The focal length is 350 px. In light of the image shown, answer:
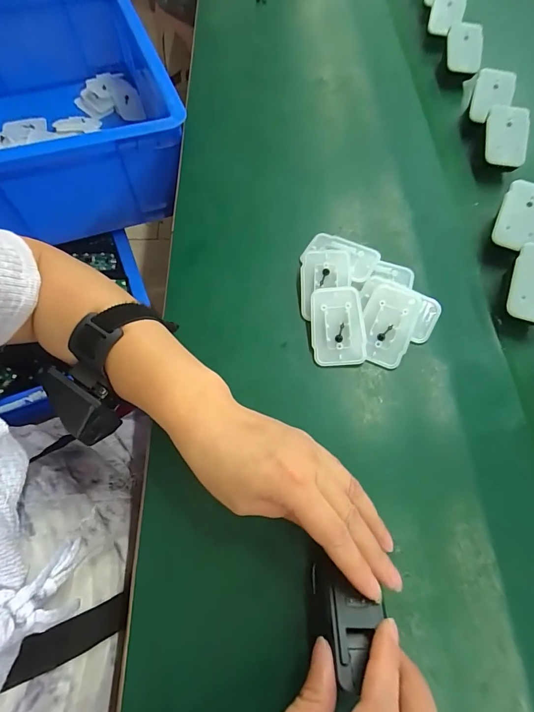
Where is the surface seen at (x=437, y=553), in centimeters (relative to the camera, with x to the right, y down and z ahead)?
(11.8, 13.7, 24.6)

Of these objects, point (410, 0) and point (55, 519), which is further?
point (410, 0)

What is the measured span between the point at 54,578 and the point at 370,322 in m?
0.28

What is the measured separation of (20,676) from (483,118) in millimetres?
624

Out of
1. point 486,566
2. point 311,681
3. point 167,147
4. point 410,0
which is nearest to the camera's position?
point 311,681

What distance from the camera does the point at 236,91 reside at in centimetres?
46.9

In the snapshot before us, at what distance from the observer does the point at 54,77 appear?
0.61 m

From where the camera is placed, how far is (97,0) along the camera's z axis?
511 mm

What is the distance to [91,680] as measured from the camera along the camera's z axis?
0.807 ft

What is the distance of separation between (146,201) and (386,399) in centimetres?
42.1

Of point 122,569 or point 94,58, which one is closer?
point 122,569

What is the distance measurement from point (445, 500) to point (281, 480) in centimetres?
14.2

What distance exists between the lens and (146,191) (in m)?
0.48

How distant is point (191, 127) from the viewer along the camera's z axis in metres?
0.50

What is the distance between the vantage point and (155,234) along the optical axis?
1.25 m

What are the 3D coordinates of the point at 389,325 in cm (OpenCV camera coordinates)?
(10.4, -2.6, 30.1)

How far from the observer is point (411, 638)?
0.739 feet

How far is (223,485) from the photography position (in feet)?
0.69

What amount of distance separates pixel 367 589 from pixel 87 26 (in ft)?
2.63

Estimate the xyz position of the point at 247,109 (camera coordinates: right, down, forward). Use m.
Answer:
(-0.027, -0.330, 0.475)

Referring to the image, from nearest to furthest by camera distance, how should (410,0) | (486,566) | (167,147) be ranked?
(486,566)
(167,147)
(410,0)

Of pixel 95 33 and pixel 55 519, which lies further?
pixel 95 33
